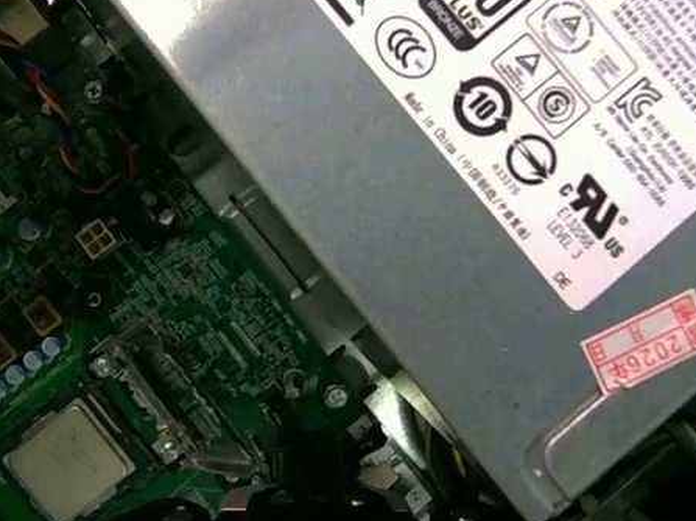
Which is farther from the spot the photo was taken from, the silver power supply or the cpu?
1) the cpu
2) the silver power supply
1
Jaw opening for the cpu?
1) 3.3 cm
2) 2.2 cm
1
